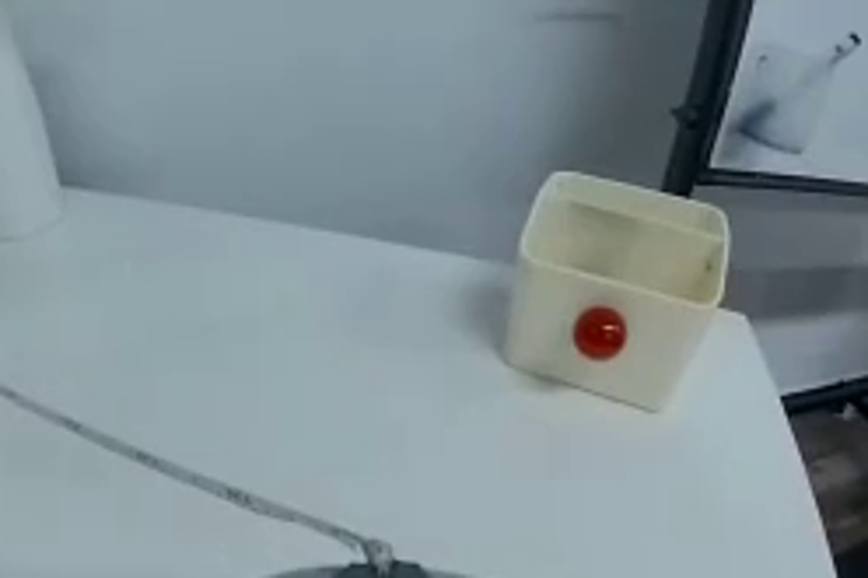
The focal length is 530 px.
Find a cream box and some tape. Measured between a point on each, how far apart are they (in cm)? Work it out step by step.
Cream box: at (614, 292), depth ≈ 28.5 cm
Tape: at (99, 436), depth ≈ 27.6 cm
Difference across the image ≈ 30.5 cm
Depth difference = 28.5 - 27.6 = 0.9 cm
Distance = √(difference across the image² + depth difference²) = √(30.5² + 0.9²) = 30.5 cm
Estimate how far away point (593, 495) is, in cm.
26.5
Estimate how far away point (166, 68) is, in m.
0.631
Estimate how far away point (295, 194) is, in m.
0.776
